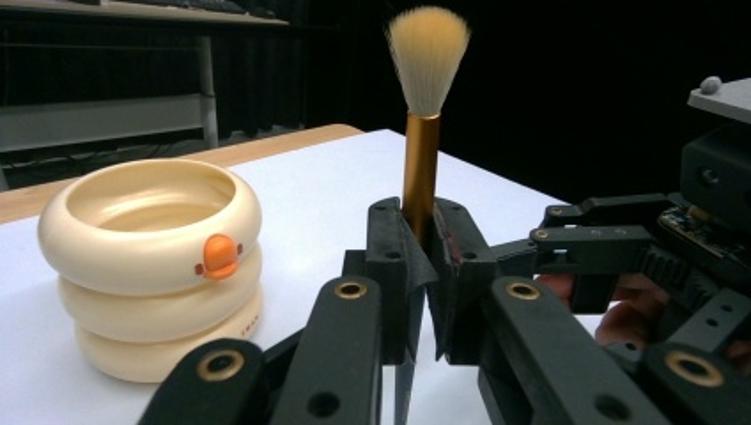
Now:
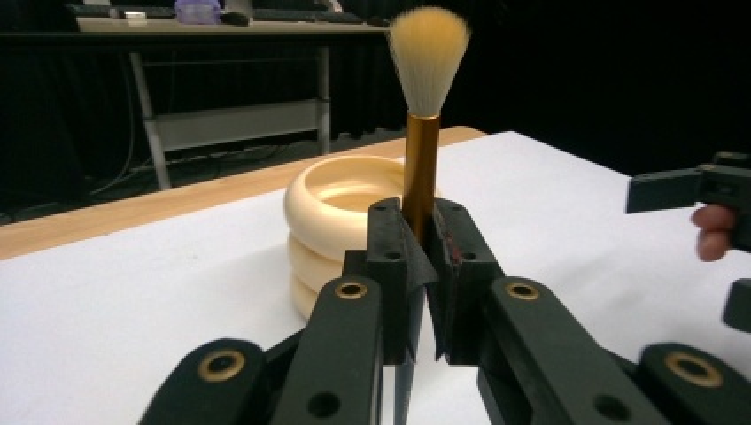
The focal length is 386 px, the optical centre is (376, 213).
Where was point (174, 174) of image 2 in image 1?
[18, 179]
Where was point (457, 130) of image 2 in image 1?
[333, 128]
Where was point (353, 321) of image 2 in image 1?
on the gripper
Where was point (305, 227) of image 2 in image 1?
[58, 257]
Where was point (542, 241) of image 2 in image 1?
hidden
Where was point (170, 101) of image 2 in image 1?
[6, 92]
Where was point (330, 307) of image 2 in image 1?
on the gripper
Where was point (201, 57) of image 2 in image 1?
[44, 39]
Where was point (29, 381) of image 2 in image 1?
out of view
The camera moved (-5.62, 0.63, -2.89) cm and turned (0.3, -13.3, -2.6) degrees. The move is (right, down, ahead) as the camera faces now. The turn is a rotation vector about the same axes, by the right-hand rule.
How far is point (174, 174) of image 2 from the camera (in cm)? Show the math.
In image 1: (18, 179)
Lens distortion: small
Corrected for the turn = (18, 179) rotated by (-0.3, 13.3, 2.6) degrees = (159, 174)
Parallax in x = 159 - 174 = -15 px
Pixels from centre = 159 - 376 = -217 px
Depth = (focal length · move right - pixels from centre · move ahead) / parallax = (386 · (-5.62) - (-217) · (-2.89)) / (-15) = (-2169.32 - 627.13) / (-15) = -2796.45 / (-15) = 186.4 cm
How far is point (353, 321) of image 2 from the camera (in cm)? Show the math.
In image 1: it moves with the camera, so can't triangulate
Depth ≈ 6.3 cm
